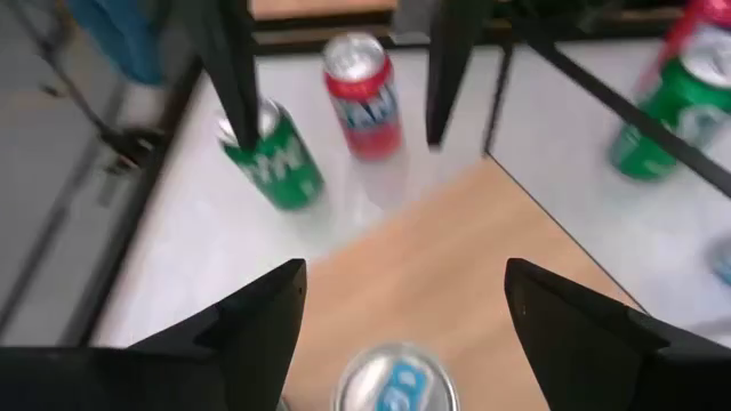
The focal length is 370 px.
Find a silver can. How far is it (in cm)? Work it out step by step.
Pixel: (388, 383)
Edge pixels: (343, 377), (448, 377)
Size in the image = 448 - 343 = 105 px
True size: about 4.7 cm
Depth = focal length * true size / size in the image = 370 * 4.7 / 105 = 16.6 cm
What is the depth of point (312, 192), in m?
0.392
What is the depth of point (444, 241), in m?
0.319
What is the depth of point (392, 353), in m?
0.167
